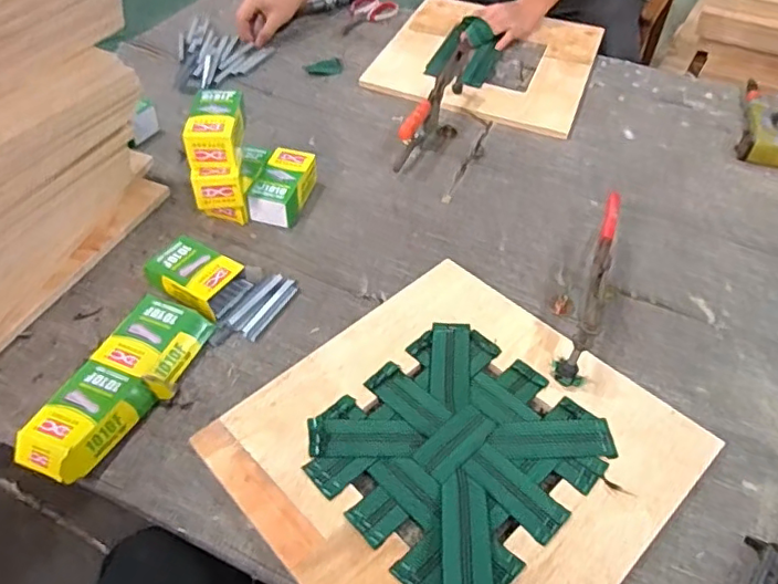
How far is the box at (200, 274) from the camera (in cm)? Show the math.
Edges: (155, 253), (222, 293)
Real span ~ 10.3 cm
Span in pixels = sqrt((222 - 155)**2 + (293 - 253)**2) = 78 px
Focal length ~ 610 px
Depth = focal length * real span / span in pixels = 610 * 10.3 / 78 = 80.6 cm
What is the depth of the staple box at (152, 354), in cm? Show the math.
Edges: (179, 303), (133, 378)
Real span ~ 10.5 cm
Span in pixels = sqrt((179 - 133)**2 + (378 - 303)**2) = 88 px
Depth = focal length * real span / span in pixels = 610 * 10.5 / 88 = 72.8 cm
